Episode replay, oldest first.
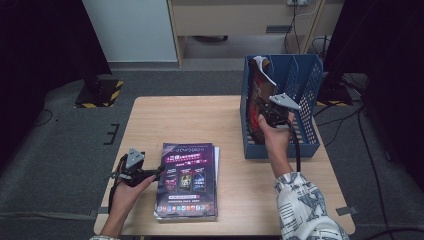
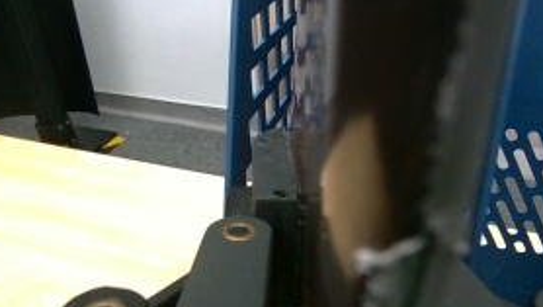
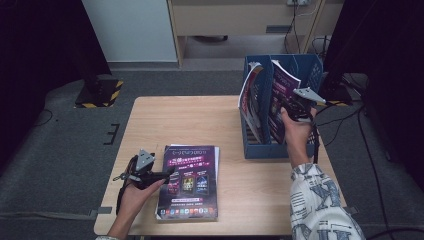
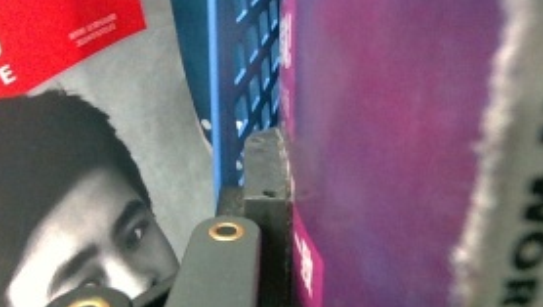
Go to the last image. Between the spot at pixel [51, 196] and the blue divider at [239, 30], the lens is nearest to the blue divider at [239, 30].
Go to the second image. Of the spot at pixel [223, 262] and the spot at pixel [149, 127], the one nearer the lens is the spot at pixel [223, 262].
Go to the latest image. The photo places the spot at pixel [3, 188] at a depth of 0.14 m.
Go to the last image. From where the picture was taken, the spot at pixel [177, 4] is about 0.21 m away.
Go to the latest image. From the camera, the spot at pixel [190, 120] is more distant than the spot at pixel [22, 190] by 0.07 m.
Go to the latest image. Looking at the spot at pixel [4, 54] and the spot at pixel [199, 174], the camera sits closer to the spot at pixel [4, 54].
